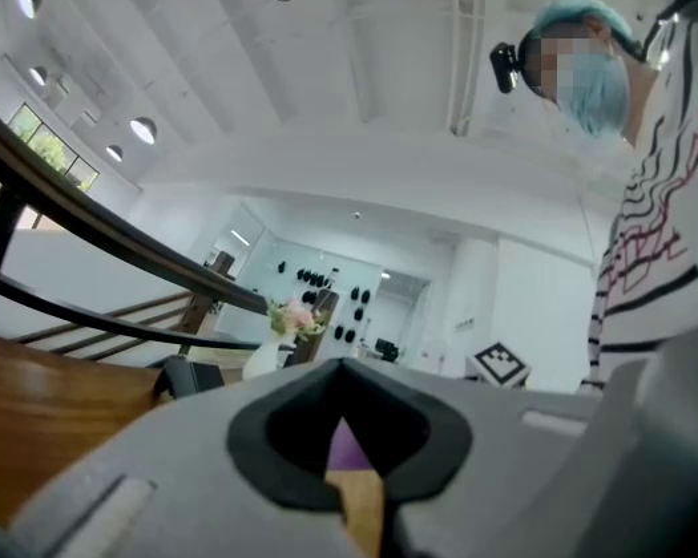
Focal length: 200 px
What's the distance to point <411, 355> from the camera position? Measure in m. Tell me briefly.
The distance from the camera to point <411, 355> is 3.780 m.

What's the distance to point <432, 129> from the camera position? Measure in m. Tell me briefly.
The distance from the camera to point <432, 129> is 2.504 m.

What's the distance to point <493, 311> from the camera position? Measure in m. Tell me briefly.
The distance from the camera to point <493, 311> is 1.755 m.

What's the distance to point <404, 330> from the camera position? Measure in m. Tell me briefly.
The distance from the camera to point <404, 330> is 4.404 m.

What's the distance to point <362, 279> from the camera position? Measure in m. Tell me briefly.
The distance from the camera to point <362, 279> is 3.987 m.

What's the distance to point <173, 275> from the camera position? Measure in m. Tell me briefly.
The distance from the camera to point <173, 275> is 0.480 m.

